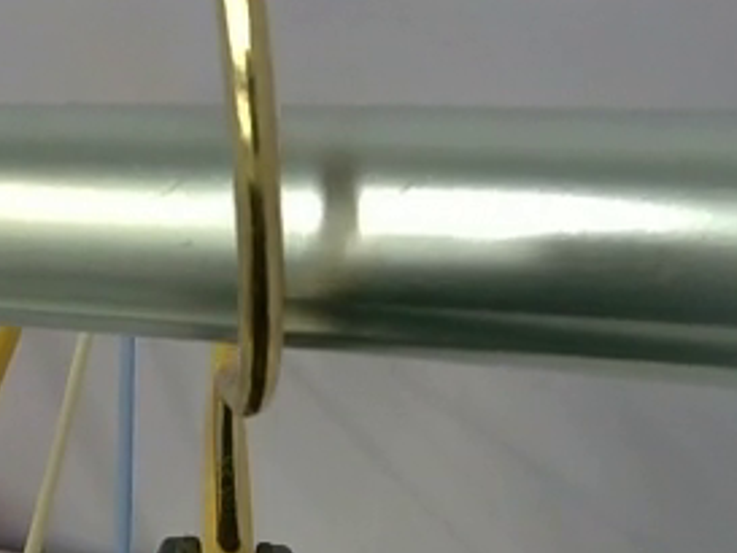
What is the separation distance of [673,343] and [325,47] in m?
0.294

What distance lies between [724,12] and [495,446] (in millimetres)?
228

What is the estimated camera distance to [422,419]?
0.487m

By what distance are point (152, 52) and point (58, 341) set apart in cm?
19.3

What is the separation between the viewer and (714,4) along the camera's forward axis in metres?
0.322

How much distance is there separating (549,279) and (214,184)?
0.026 metres

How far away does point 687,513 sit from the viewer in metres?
0.492

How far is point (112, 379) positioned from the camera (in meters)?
0.524

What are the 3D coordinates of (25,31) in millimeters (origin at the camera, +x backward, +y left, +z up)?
(-377, 122, 86)

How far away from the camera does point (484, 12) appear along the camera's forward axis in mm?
338

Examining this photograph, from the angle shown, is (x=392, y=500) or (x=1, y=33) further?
(x=392, y=500)

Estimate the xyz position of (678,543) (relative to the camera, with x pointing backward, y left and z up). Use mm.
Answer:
(-510, -147, -128)

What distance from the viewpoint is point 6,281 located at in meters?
0.087

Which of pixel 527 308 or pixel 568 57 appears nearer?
pixel 527 308

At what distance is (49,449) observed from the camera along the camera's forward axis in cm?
59.1

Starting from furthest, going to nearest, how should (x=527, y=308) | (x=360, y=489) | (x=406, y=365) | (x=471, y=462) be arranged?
(x=360, y=489), (x=471, y=462), (x=406, y=365), (x=527, y=308)

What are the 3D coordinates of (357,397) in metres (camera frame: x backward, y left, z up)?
(-0.486, 0.006, -0.056)

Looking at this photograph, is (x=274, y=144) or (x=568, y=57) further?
(x=568, y=57)

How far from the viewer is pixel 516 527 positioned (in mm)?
533

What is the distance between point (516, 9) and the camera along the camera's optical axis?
1.100 ft

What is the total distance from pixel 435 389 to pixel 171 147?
0.392 meters

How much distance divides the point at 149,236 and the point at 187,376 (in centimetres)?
43.3

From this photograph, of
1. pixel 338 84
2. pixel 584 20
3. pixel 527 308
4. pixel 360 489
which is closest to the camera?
pixel 527 308
